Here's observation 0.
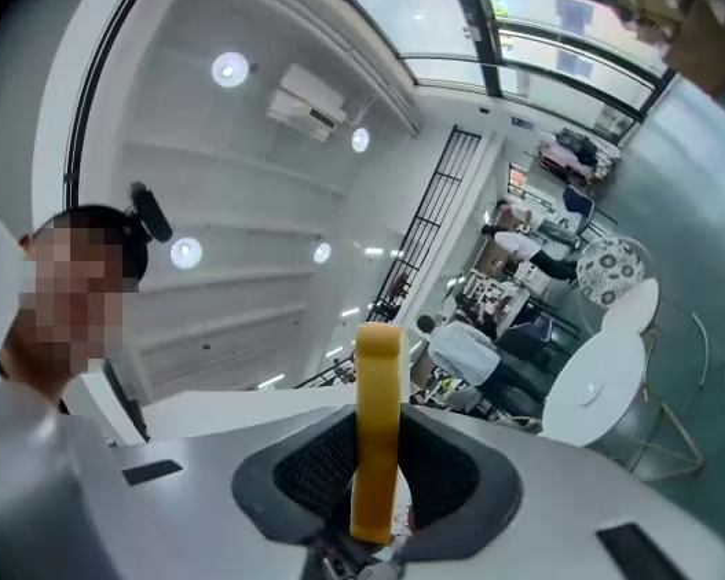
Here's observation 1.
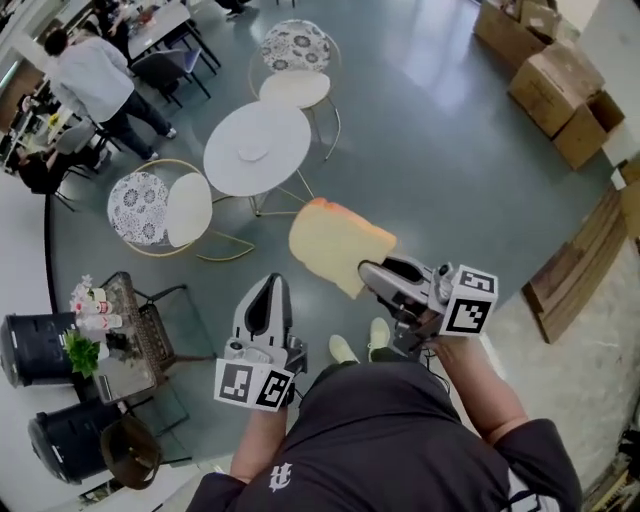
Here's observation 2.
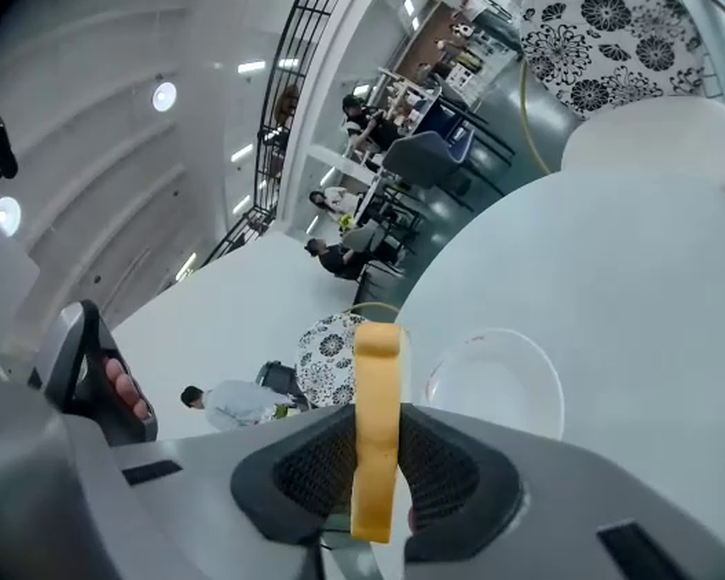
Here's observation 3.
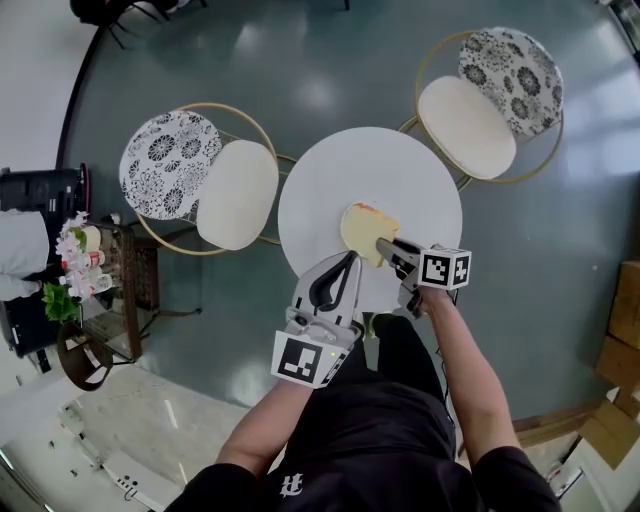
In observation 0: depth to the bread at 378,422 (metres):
0.09
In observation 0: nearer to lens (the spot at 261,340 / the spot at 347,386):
spot at 347,386
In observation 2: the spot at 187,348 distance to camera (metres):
2.16
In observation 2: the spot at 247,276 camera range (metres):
3.08
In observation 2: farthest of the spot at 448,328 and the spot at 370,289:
spot at 370,289
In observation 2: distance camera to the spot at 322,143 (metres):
4.31
